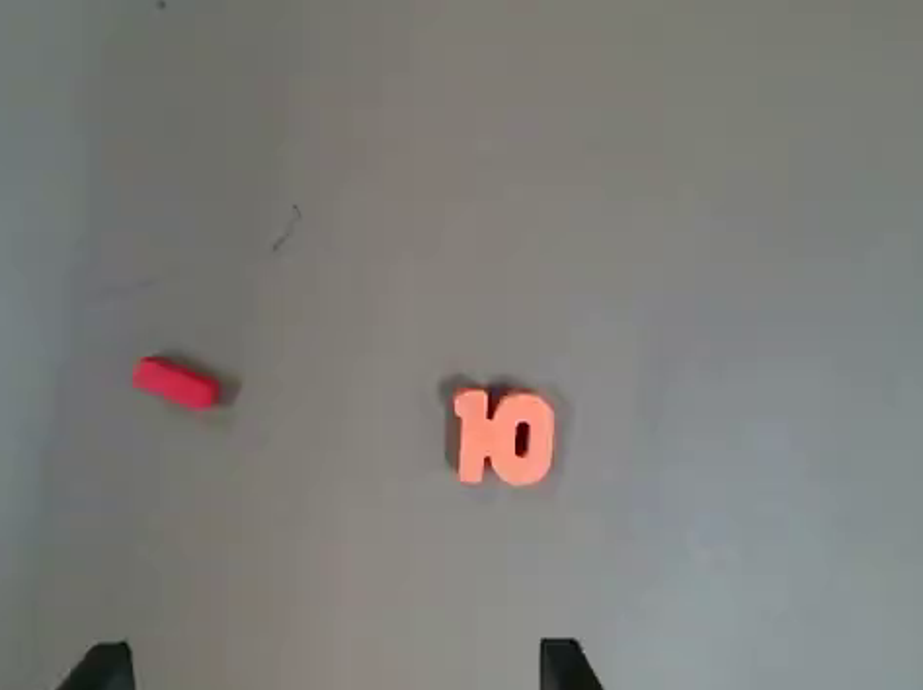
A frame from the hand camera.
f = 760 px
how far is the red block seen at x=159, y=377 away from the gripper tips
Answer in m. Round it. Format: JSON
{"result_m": 0.18}

